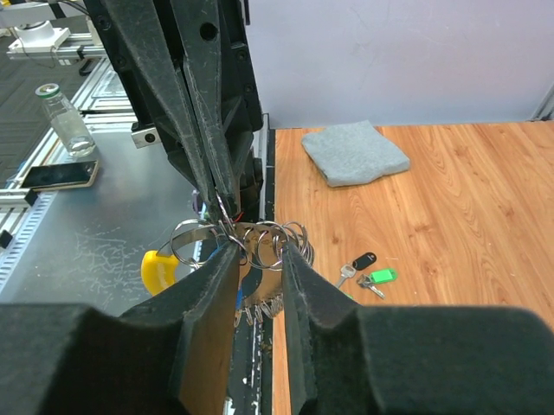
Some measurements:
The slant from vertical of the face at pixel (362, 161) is 85°.
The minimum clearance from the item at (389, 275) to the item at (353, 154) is 8 in.
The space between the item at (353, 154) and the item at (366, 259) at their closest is 6 in.
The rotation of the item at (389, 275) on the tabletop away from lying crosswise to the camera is 11°.
